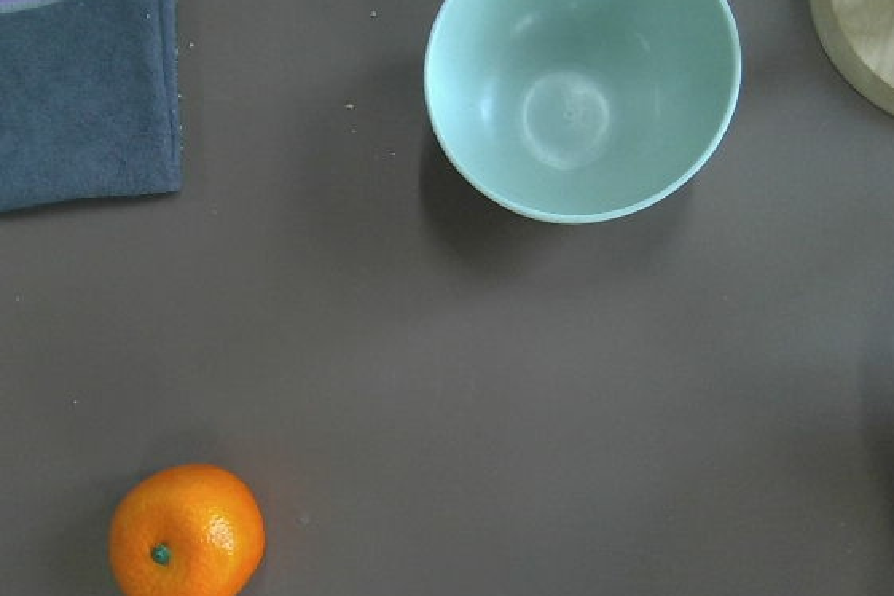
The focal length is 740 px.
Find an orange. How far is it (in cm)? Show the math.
Location: (187, 537)
Endpoints: (108, 560), (263, 521)
Apparent span = sqrt((263 - 108)^2 + (560 - 521)^2) = 160 px
Real span: about 7.2 cm
Distance = focal length * real span / apparent span = 740 * 7.2 / 160 = 33.3 cm
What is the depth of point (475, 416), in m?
0.373
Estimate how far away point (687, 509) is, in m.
0.357
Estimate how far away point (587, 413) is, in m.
0.366
